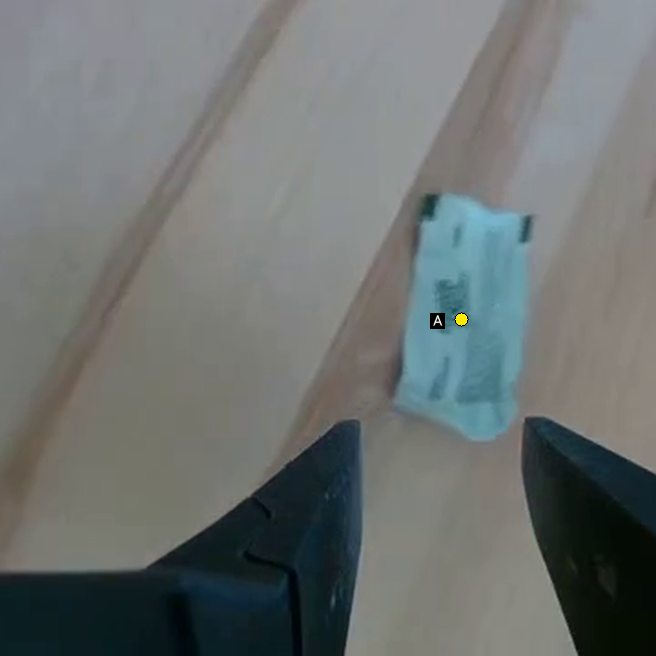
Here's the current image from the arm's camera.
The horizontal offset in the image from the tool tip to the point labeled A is 0.8 centimetres to the right.
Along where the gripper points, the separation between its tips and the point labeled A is 3.4 centimetres.
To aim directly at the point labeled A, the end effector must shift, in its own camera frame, up.
